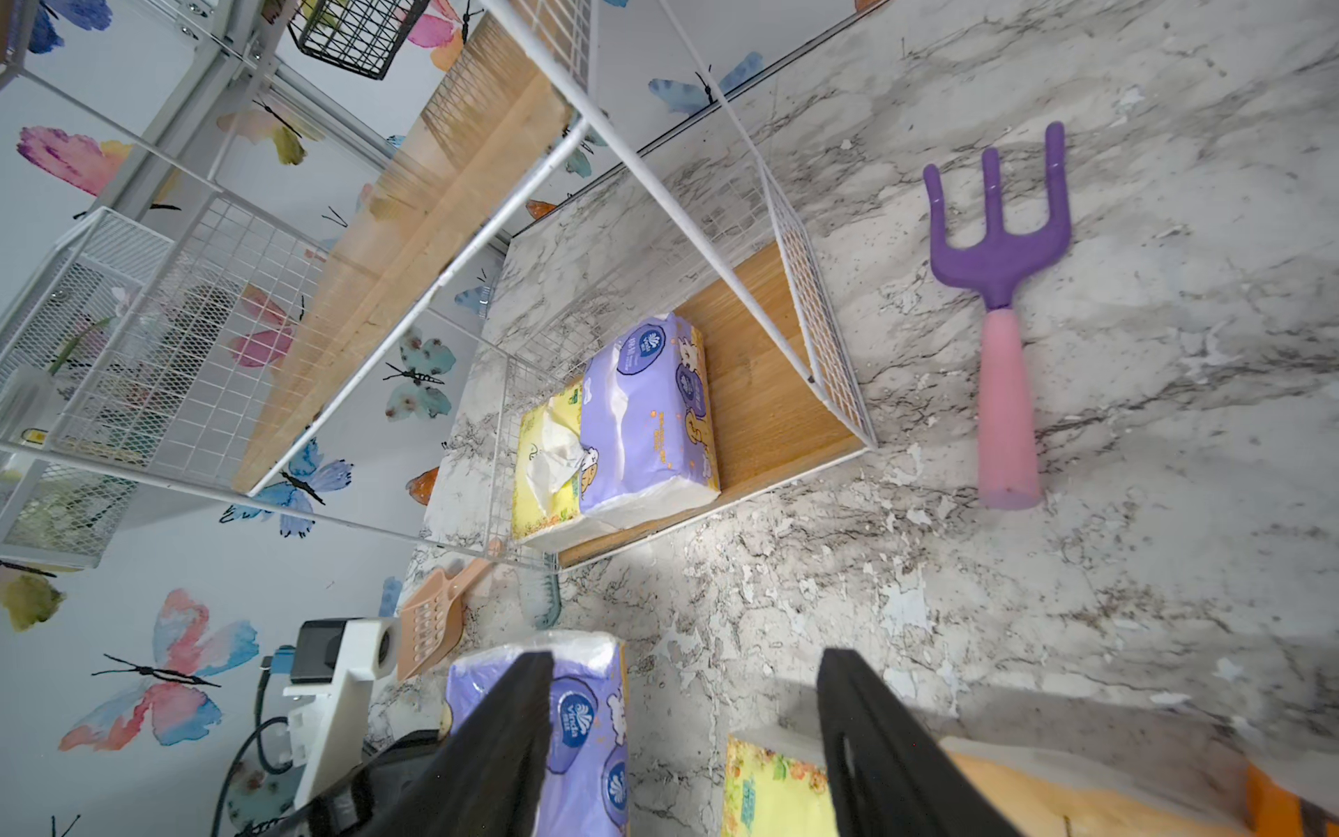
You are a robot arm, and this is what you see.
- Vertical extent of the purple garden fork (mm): 24
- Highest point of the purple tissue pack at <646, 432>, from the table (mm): 79
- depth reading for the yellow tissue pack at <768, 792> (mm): 222
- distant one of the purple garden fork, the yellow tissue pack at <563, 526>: yellow tissue pack
